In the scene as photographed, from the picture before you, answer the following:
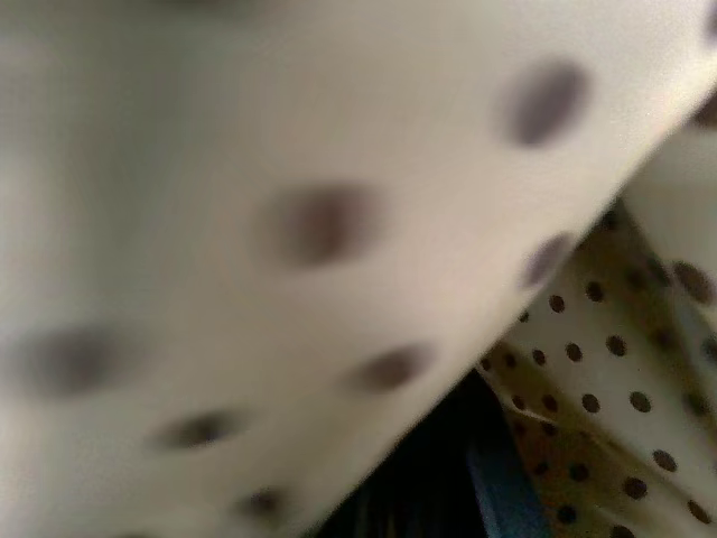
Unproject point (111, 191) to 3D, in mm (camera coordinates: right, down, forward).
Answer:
(-19, -6, 34)

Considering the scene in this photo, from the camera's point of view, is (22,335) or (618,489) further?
(618,489)

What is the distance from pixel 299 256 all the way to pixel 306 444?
27 mm

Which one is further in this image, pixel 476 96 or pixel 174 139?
pixel 476 96

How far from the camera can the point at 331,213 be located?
38 millimetres

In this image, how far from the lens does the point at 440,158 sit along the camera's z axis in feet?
0.129

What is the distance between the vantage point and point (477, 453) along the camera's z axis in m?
0.059

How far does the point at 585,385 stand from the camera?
0.082 meters

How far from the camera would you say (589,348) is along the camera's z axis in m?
0.082

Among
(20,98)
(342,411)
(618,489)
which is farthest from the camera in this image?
(618,489)

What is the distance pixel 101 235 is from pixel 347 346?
0.025 metres

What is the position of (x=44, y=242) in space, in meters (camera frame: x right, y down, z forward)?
(-0.024, -0.002, 0.034)

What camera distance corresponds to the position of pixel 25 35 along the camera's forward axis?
3.1 centimetres

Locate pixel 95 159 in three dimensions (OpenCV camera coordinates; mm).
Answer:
(-19, -8, 33)

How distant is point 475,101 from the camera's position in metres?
0.055

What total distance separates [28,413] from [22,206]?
1.8cm

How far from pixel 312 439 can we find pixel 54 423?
0.089ft

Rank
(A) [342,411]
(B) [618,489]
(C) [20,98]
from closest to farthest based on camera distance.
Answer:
(C) [20,98] → (A) [342,411] → (B) [618,489]

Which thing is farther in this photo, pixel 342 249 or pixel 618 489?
pixel 618 489

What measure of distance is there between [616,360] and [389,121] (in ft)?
0.222

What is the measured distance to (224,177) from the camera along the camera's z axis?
0.035 meters

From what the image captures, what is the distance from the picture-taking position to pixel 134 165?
0.110 ft

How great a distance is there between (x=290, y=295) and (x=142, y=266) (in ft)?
0.042
